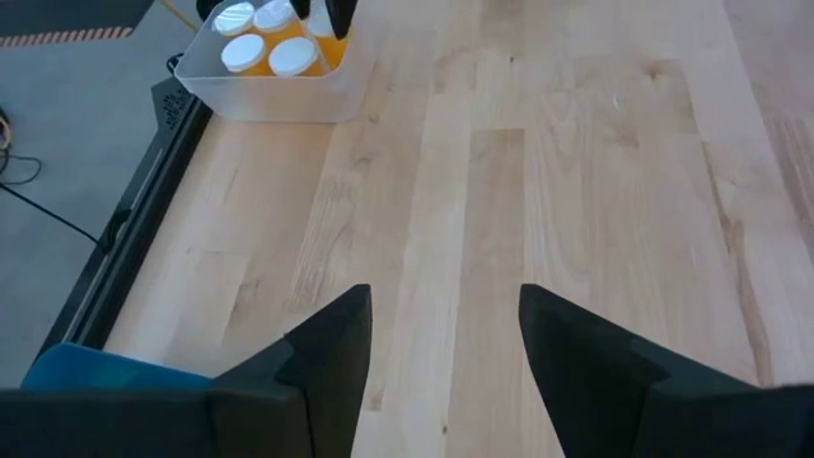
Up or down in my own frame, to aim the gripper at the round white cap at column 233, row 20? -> up
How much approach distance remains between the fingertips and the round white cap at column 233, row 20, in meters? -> 0.381 meters
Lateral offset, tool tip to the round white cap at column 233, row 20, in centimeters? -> left: 19.7 centimeters
